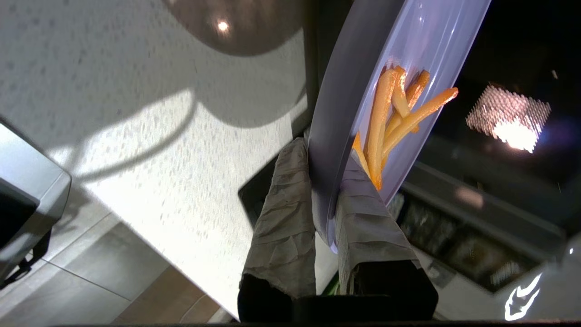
When you look at this photo, can you tell me which of the two, the spot at pixel (47,27) or the spot at pixel (458,28), is positioned farther away from the camera that took it?
spot at pixel (458,28)
Given the spot at pixel (428,93) and the plate located at (422,41), return the one farther from the camera.
spot at pixel (428,93)
Need to know if the spot at pixel (411,70) is further from the camera than the spot at pixel (463,200). (yes/no)
no
Distance of the spot at pixel (408,147) from the lens, in mm? Leave out the unit.
241
